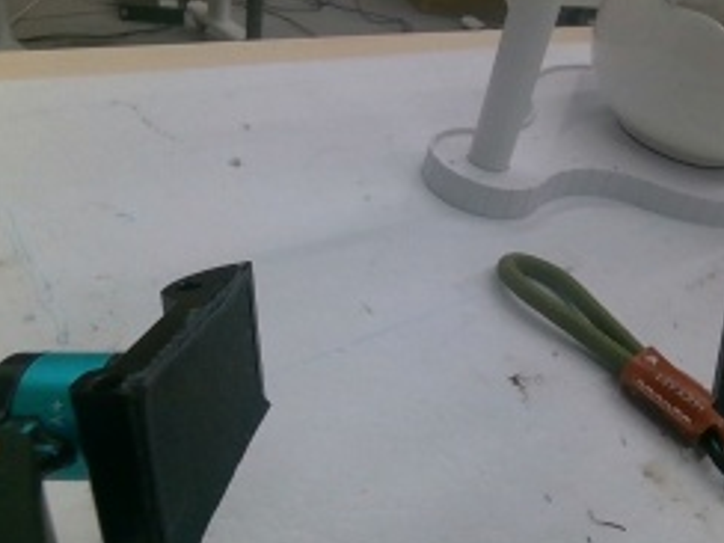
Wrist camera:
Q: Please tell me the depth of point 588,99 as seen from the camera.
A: Approx. 38.8cm.
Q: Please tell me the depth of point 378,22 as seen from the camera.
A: Approx. 236.9cm.
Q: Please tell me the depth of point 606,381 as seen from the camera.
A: Approx. 21.8cm.
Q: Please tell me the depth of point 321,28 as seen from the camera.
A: Approx. 220.6cm.
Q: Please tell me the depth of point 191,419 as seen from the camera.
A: Approx. 7.9cm.
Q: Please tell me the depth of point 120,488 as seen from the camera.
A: Approx. 7.1cm.
